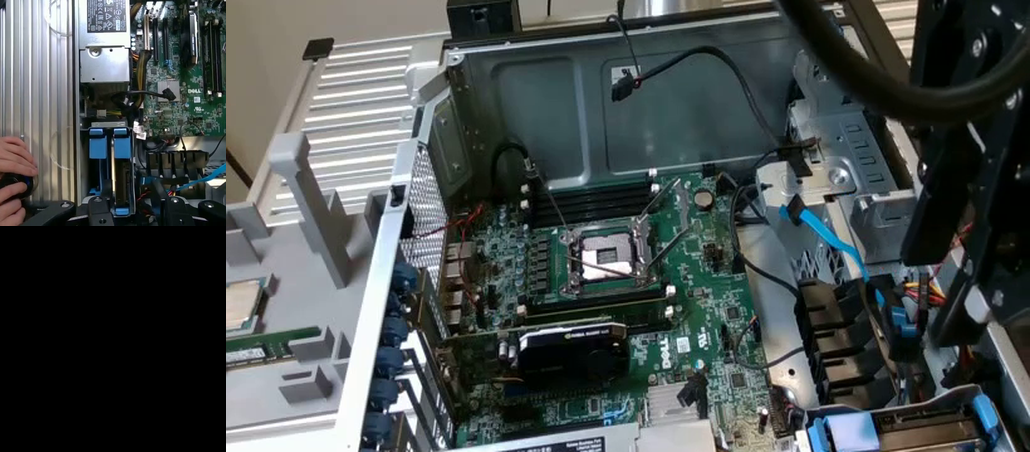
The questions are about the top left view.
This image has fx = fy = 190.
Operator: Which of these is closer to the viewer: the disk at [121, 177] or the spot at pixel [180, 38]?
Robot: disk at [121, 177]
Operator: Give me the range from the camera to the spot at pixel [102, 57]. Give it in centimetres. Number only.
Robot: 23.8
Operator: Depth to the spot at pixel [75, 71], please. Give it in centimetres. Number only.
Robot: 23.4
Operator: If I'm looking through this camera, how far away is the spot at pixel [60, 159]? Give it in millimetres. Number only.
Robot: 404
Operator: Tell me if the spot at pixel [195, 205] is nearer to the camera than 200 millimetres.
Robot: No.
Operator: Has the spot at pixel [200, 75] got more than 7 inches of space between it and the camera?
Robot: Yes.
